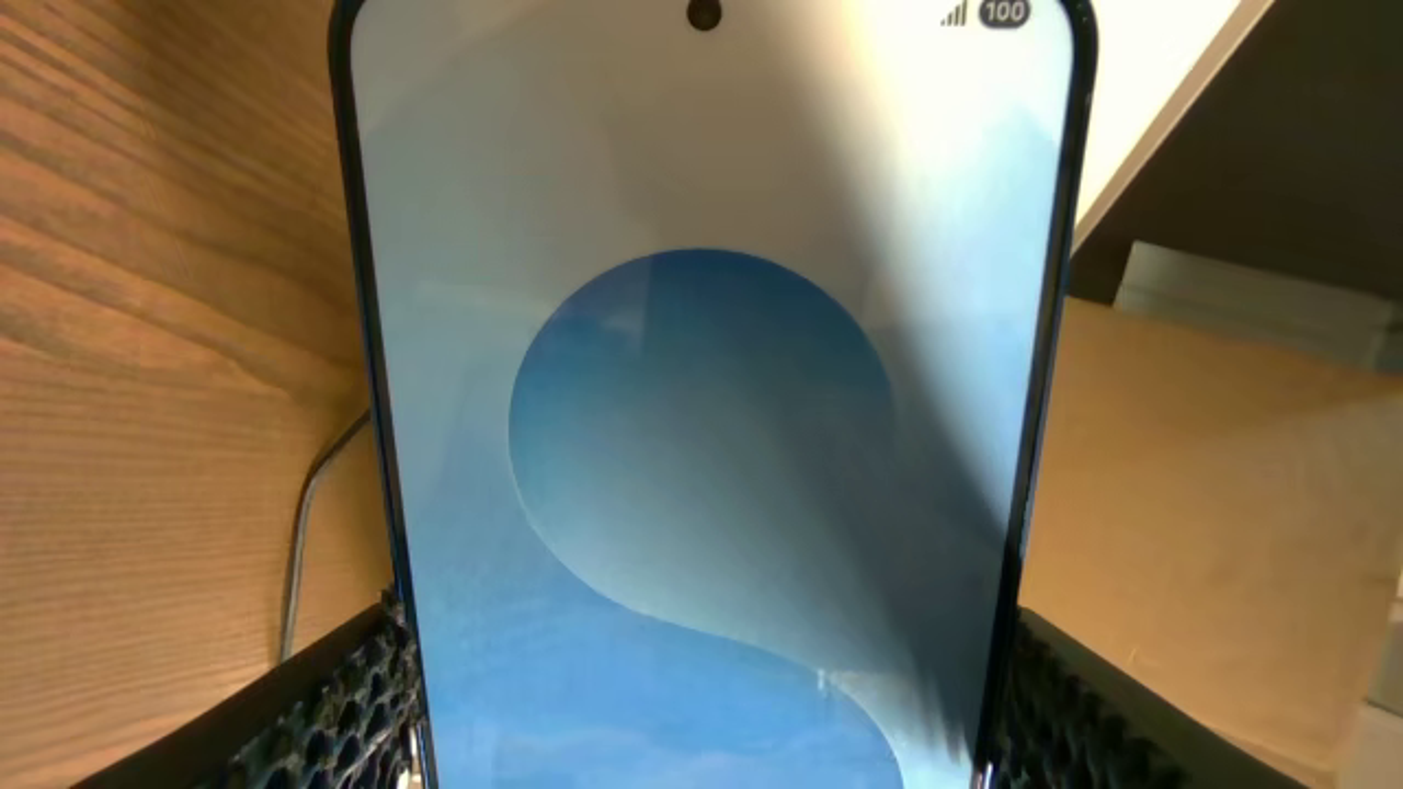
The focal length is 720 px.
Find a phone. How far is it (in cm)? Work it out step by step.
Position in the image: (709, 204)
Opposite edges: (373, 394), (1044, 394)
Size in pixels = 1044 − 373 = 671 px
Real size ≈ 7.4 cm
Depth = focal length × real size / size in pixels = 720 × 7.4 / 671 = 7.9 cm
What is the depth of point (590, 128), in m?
0.071
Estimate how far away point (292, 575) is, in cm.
36.6
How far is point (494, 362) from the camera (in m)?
0.078
